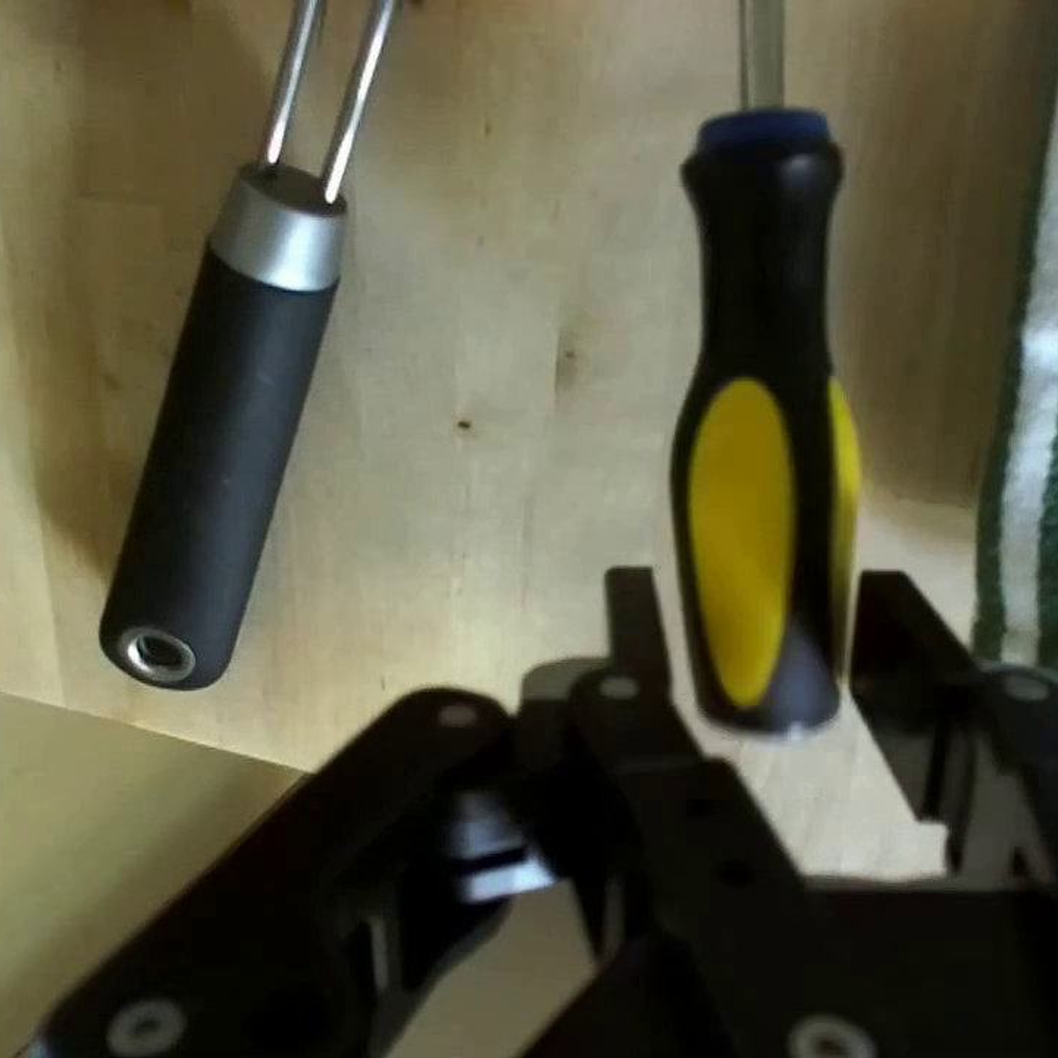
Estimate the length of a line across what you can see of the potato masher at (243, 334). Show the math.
Real size ≈ 2.7 cm
Edges: (185, 319), (317, 355)
Size in the image = √((317 - 185)² + (355 - 319)²) = 137 px
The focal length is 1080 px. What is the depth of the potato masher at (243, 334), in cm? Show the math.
Distance = focal length · real size / size in the image = 1080 · 2.7 / 137 = 21.3 cm
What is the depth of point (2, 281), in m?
0.261
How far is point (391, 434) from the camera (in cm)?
24.1
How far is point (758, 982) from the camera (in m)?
0.074
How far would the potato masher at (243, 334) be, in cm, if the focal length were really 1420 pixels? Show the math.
Distance = focal length · real size / size in the image = 1420 · 2.7 / 137 = 28.0 cm
